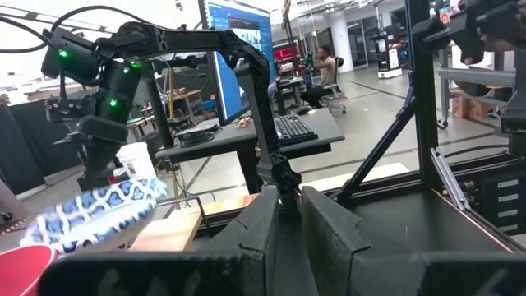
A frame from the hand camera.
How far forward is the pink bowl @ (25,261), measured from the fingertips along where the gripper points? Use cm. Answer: Roughly 11.6 cm
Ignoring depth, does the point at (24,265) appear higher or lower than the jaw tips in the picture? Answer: Lower
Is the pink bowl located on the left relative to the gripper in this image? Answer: Yes
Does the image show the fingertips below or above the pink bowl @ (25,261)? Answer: Above
